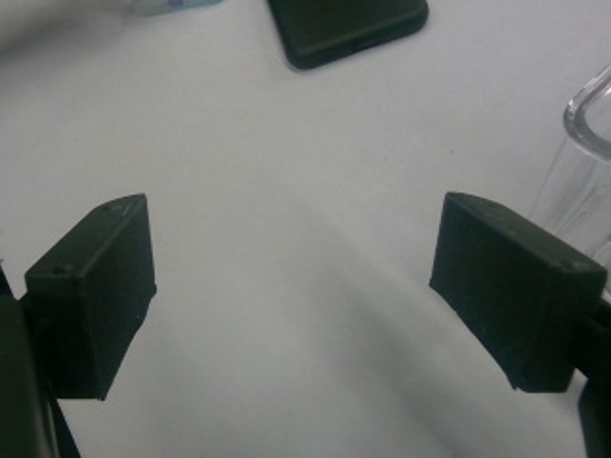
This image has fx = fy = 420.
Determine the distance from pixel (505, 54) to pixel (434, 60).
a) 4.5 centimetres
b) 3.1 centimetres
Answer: b
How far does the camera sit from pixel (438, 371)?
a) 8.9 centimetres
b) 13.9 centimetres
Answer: b
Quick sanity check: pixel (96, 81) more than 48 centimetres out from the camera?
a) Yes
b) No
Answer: b
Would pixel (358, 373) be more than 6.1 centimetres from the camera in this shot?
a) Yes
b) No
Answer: a
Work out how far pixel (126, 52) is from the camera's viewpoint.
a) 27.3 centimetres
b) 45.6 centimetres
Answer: a
